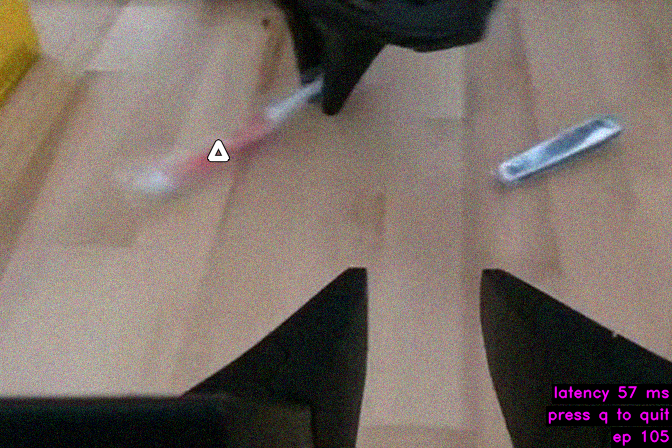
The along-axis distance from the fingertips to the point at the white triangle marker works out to 22.9 cm.
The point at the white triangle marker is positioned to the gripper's left.
